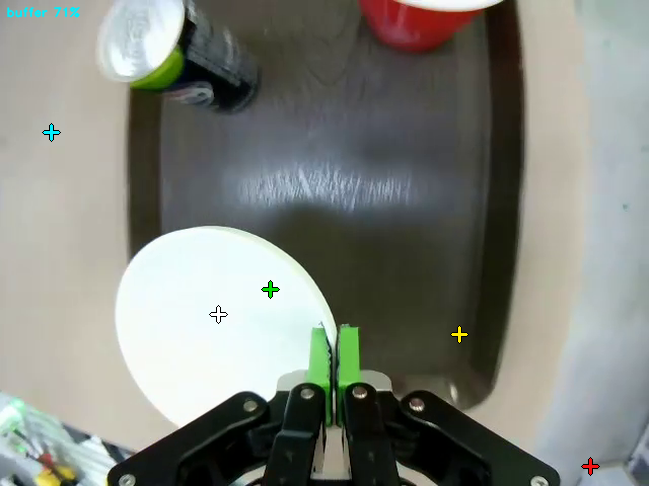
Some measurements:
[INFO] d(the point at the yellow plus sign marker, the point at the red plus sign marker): 181.1 cm
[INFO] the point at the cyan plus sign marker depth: 28.0 cm
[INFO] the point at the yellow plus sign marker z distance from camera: 26.6 cm
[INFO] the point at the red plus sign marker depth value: 123.8 cm
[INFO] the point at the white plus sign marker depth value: 15.5 cm
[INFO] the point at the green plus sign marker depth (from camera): 14.9 cm
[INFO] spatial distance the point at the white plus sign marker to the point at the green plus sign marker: 2.8 cm
